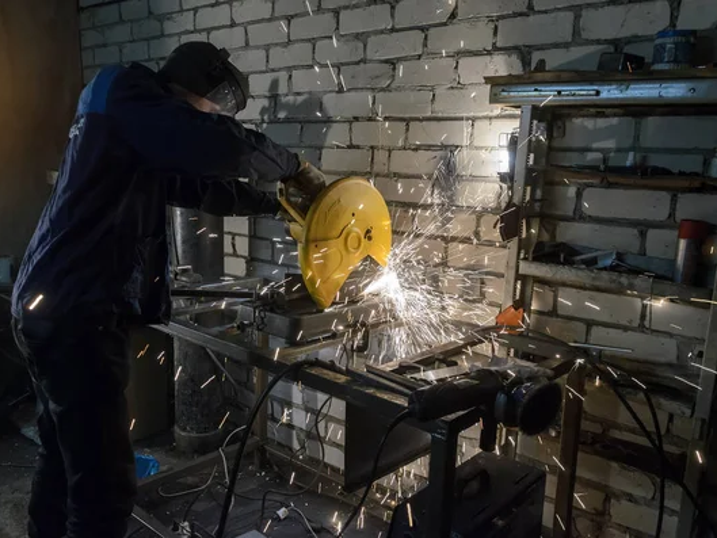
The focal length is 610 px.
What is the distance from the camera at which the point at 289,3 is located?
115 inches

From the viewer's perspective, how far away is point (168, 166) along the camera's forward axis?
1723 mm

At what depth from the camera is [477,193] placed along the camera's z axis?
2411mm

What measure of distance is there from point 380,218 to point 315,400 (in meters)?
1.32

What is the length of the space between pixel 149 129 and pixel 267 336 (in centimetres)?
78

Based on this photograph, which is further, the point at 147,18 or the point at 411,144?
the point at 147,18

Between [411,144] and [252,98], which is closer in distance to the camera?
[411,144]

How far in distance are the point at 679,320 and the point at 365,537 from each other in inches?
58.0

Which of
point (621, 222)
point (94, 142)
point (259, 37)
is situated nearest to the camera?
point (94, 142)

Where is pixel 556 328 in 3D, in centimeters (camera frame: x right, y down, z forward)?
(73, 22, 227)

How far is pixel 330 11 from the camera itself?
2.77m

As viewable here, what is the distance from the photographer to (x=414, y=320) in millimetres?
2427

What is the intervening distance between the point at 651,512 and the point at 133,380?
2.58m

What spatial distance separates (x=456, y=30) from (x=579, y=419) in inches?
59.5

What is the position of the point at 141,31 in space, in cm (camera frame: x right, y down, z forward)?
(-131, -144, 367)

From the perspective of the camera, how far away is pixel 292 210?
1.95 metres

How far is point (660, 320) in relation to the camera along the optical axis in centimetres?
206

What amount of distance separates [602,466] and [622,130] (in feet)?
3.91

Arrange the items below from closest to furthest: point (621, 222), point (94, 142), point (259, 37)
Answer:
point (94, 142), point (621, 222), point (259, 37)

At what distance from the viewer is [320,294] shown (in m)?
1.98

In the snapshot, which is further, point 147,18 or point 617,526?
point 147,18

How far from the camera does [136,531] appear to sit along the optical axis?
8.13 ft

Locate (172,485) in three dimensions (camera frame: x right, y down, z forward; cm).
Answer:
(-88, 103, 288)
